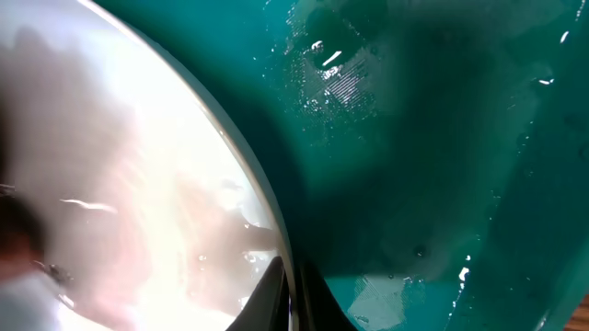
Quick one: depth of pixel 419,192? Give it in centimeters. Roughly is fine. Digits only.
8
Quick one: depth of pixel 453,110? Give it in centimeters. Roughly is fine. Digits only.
7
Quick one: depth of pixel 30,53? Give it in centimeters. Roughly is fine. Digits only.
9
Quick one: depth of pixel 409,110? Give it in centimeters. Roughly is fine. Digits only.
7
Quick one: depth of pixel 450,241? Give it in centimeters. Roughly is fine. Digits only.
8
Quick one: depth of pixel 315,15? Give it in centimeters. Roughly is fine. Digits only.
7
